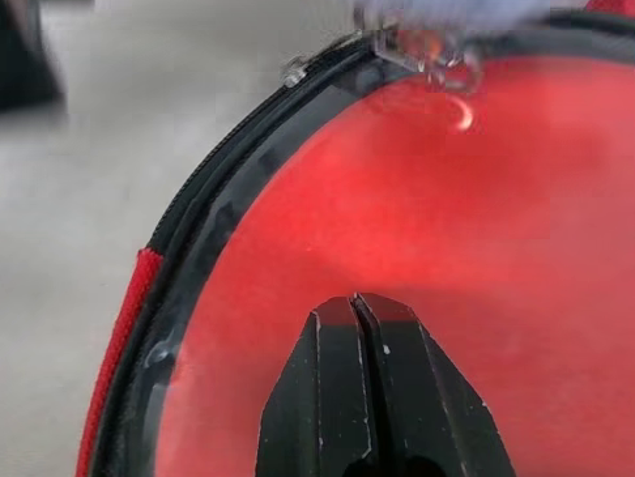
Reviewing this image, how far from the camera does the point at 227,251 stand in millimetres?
111

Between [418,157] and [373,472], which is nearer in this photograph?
[373,472]

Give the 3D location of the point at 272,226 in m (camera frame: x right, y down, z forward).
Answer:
(-0.010, -0.003, 0.114)

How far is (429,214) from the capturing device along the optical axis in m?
0.12

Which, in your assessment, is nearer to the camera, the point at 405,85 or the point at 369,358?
the point at 369,358

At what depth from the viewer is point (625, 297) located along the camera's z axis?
105 millimetres

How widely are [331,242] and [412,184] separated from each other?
0.02 metres

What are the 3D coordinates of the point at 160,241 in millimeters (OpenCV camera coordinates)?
(-33, 1, 108)

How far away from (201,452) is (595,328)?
0.08m

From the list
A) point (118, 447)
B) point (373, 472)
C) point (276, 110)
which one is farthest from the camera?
point (276, 110)

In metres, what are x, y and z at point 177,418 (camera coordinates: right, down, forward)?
(-0.027, 0.035, 0.097)

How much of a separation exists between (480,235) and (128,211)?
0.313 ft

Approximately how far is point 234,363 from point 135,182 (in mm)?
72

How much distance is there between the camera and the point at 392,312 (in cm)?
8.3

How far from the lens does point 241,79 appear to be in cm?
15.8

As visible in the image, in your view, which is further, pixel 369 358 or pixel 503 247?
pixel 503 247

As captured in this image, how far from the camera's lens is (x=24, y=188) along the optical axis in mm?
153

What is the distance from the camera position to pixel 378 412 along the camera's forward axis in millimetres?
67

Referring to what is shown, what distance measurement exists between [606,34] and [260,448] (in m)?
0.12

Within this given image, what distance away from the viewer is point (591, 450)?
0.09 m

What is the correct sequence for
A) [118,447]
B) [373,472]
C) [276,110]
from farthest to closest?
[276,110], [118,447], [373,472]

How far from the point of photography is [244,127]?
11.8cm

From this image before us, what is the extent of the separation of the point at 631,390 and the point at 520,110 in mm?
65
